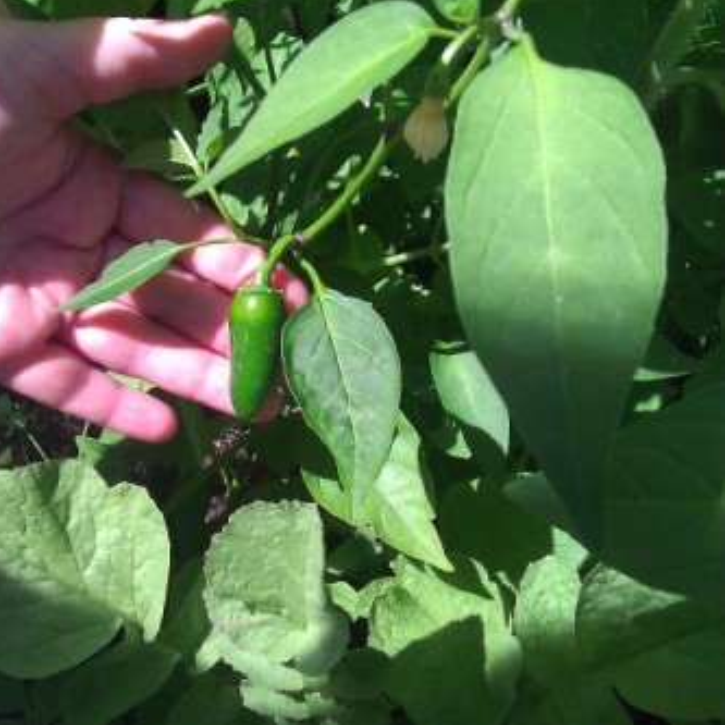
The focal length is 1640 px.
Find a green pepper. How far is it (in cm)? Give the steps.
Location: (253, 347)
Endpoints: (247, 419), (266, 275)
Span in the image = sqrt((266 - 247)^2 + (419 - 275)^2) = 145 px
Actual span: about 4.3 cm
Depth = focal length * actual span / span in the image = 1640 * 4.3 / 145 = 48.6 cm
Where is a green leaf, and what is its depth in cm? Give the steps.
Location: (556, 255)
Endpoints: (525, 38), (582, 538)
Span in the image = sqrt((582 - 525)^2 + (538 - 38)^2) = 503 px
Actual span: about 11.2 cm
Depth = focal length * actual span / span in the image = 1640 * 11.2 / 503 = 36.5 cm
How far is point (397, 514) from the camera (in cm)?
53.7
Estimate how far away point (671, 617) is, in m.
0.53
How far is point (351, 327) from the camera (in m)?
0.48
